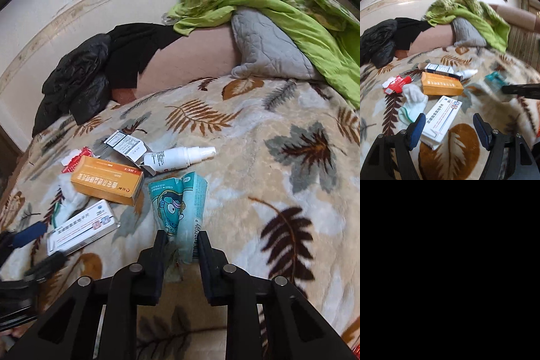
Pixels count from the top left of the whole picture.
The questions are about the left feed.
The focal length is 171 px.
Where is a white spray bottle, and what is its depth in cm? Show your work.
Location: (177, 158)
Edge pixels: (141, 166), (215, 149)
Apparent size = sqrt((215 - 141)^2 + (166 - 149)^2) = 76 px
Real size: about 10.3 cm
Distance from the camera = focal length * real size / apparent size = 171 * 10.3 / 76 = 23.2 cm
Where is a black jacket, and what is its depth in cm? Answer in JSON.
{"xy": [78, 83], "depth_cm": 41.4}
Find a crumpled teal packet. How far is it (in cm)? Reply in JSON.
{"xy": [180, 199], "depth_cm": 13.2}
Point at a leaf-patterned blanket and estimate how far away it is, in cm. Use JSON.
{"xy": [294, 166], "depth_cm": 18.3}
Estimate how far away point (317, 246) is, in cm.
12.0
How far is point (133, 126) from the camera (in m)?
0.35
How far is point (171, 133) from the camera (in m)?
0.29
